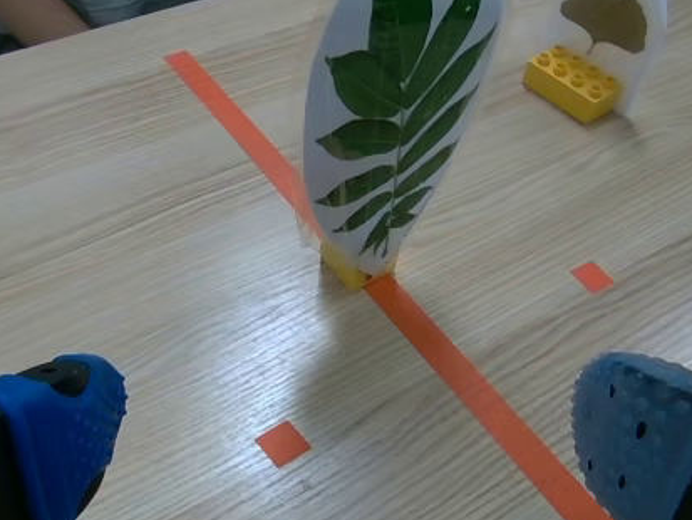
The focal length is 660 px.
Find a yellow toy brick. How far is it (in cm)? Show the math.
Pixel: (562, 76)
Edge pixels: (533, 58), (610, 108)
Size in the image = sqrt((610 - 533)^2 + (108 - 58)^2) = 92 px
Physical size: about 6.8 cm
Depth = focal length * physical size / size in the image = 660 * 6.8 / 92 = 48.8 cm
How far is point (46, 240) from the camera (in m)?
0.396
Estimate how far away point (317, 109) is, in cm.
26.8
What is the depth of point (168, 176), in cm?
43.0
